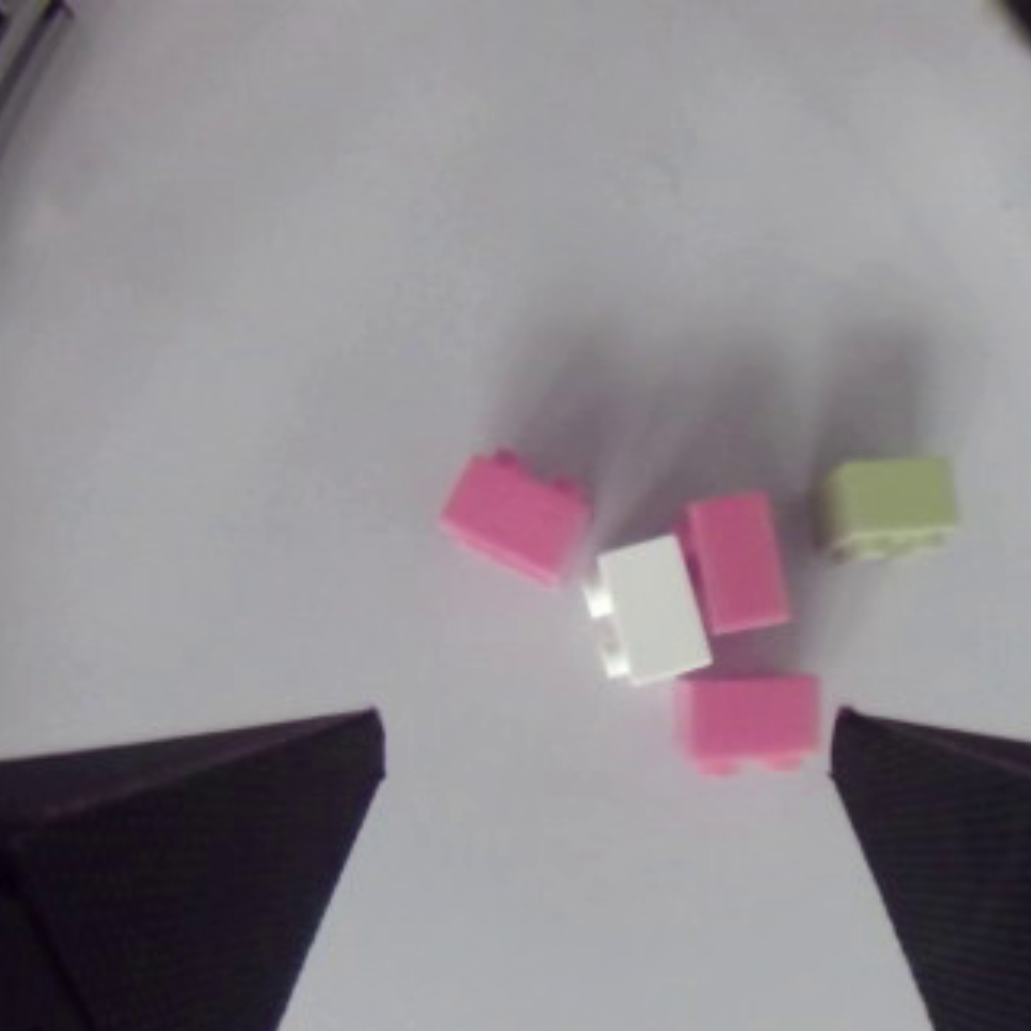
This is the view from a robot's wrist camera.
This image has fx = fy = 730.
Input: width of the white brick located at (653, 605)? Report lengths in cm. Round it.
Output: 2 cm
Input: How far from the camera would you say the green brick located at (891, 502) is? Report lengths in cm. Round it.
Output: 18 cm.
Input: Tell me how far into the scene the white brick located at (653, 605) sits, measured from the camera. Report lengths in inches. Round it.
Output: It's 7 in away.
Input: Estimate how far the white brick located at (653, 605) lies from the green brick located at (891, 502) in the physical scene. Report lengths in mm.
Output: The distance is about 66 mm.
